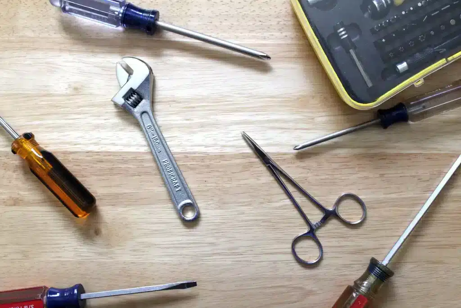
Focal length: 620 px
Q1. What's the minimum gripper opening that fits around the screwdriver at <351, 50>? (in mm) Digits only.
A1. 9

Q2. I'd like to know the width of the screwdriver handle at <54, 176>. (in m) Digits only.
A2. 0.023

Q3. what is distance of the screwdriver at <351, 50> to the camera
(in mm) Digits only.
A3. 551

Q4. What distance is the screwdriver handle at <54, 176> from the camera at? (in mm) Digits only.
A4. 538

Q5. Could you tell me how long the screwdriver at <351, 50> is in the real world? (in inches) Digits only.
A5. 2.5

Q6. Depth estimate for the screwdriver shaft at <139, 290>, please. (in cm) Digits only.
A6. 53.6

